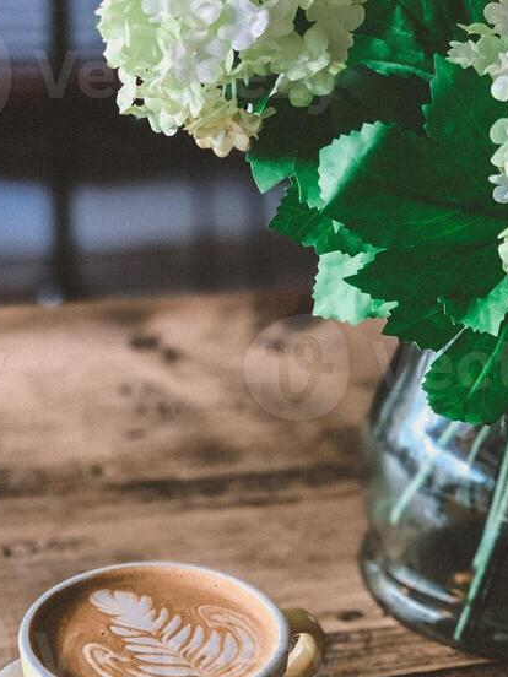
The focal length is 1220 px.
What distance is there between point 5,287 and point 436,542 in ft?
9.64

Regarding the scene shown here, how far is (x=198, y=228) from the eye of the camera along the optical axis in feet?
12.2

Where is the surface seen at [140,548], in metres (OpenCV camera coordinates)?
(-0.08, 0.14, 0.82)

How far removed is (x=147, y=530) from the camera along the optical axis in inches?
33.3

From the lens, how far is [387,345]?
1.18 metres

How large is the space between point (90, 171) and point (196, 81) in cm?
277

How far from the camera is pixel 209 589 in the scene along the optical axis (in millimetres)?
627

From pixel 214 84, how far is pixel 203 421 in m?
0.51

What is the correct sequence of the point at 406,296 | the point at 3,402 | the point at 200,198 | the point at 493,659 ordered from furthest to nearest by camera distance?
the point at 200,198 > the point at 3,402 > the point at 493,659 > the point at 406,296

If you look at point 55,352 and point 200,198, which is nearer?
point 55,352

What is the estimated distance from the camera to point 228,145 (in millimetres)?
584

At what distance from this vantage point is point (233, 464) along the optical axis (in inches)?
37.2

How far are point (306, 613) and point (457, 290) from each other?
0.19 metres

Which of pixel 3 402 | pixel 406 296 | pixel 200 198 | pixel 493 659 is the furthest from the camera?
pixel 200 198

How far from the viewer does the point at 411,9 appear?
0.56 meters

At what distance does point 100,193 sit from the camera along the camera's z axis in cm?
366

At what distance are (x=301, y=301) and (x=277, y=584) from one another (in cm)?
49

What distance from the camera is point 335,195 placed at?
54cm

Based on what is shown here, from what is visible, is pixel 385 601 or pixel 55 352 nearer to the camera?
pixel 385 601

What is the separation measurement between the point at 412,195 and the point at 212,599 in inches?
9.1

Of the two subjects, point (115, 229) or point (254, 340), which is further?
point (115, 229)

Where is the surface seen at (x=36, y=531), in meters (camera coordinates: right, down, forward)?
(-0.15, 0.13, 0.84)

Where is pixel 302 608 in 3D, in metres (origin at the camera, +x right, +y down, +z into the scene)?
(0.03, 0.15, 0.69)
